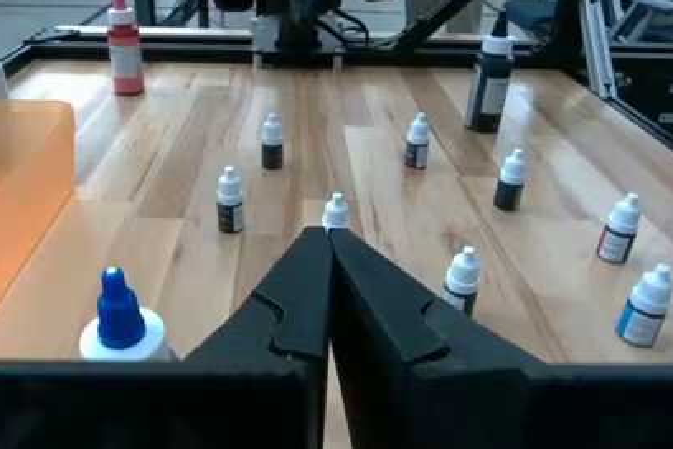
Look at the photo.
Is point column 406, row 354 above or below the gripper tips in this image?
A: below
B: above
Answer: A
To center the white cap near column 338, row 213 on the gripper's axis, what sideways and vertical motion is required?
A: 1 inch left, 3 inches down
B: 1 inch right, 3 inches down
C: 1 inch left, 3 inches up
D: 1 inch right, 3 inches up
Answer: B
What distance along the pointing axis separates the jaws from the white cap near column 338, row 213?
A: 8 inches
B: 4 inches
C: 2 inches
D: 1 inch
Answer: A
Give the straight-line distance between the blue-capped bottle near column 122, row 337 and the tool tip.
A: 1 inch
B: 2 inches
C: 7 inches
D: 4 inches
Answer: D
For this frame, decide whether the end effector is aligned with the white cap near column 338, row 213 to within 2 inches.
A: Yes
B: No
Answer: B
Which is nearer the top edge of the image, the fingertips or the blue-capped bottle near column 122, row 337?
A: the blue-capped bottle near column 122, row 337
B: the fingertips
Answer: B
